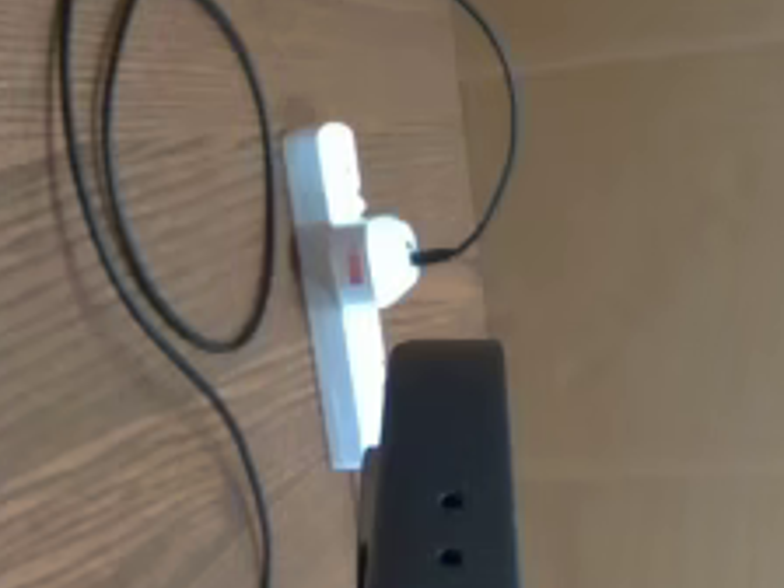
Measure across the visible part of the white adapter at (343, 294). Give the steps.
Actual size ≈ 6.3 cm
Edge pixels: (304, 301), (411, 284)
Size in the image = sqrt((411 - 304)^2 + (301 - 284)^2) = 108 px
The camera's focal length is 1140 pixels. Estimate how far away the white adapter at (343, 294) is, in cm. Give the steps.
Distance = focal length * actual size / size in the image = 1140 * 6.3 / 108 = 66.5 cm
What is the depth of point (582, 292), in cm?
103.6
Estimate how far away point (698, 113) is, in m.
0.977
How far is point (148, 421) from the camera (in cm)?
50.0
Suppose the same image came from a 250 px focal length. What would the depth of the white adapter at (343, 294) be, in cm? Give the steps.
Distance = focal length * actual size / size in the image = 250 * 6.3 / 108 = 14.6 cm
